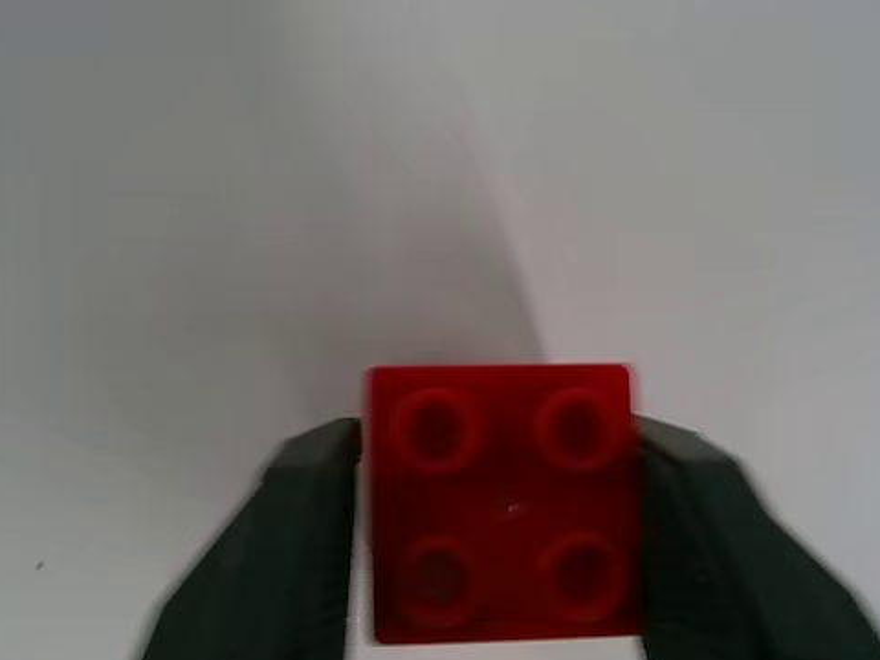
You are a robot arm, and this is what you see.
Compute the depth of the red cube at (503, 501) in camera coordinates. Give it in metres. 0.082 metres
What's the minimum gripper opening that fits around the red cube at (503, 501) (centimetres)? 3.0 centimetres
